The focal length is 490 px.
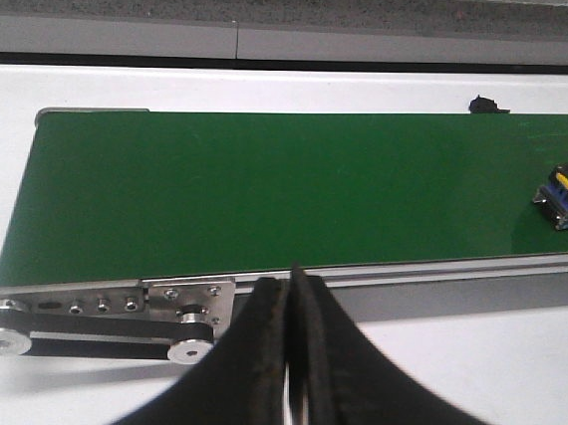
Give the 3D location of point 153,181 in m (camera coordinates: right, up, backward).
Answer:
(-0.087, 0.021, -0.326)

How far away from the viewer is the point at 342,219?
1.062ft

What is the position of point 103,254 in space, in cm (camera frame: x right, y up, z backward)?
(-10.4, -2.4, -28.3)

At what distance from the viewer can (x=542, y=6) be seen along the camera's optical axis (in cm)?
53.6

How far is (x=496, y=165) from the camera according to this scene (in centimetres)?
37.8

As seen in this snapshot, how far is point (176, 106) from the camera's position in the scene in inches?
19.23

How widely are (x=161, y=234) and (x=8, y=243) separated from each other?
8.5cm

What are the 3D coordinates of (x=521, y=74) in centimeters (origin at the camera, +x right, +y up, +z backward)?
(30.3, 17.7, -61.9)

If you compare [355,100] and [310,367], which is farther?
[355,100]

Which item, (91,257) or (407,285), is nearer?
(91,257)

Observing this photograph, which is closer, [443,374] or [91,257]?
[91,257]

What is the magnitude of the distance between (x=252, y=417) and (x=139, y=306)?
0.231 m

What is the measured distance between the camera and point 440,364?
338 millimetres

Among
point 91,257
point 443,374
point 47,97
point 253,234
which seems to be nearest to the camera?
point 91,257

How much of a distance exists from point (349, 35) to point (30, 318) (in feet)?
1.408

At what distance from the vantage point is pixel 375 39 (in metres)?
0.546

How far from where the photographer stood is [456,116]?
16.38 inches

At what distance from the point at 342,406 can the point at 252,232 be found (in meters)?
0.243

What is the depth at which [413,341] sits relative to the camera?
1.138 ft

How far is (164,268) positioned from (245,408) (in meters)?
0.226

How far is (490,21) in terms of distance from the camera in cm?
54.4

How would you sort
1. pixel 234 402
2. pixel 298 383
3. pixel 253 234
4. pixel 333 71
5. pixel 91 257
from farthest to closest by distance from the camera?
pixel 333 71 > pixel 253 234 > pixel 91 257 > pixel 298 383 > pixel 234 402

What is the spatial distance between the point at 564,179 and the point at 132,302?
283 millimetres
